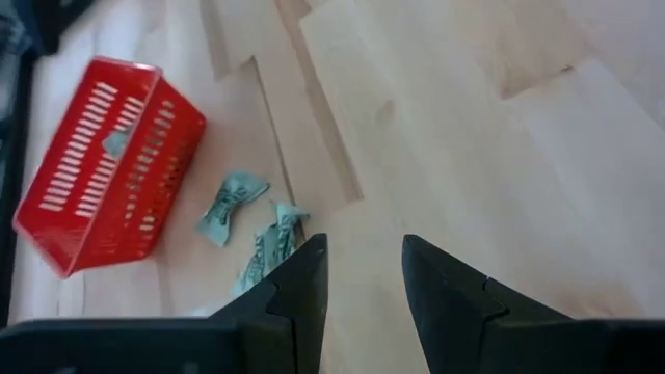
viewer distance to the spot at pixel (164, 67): 12.9 inches
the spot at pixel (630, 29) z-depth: 6.0 inches
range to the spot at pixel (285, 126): 9.3 inches
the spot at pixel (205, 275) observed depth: 9.2 inches
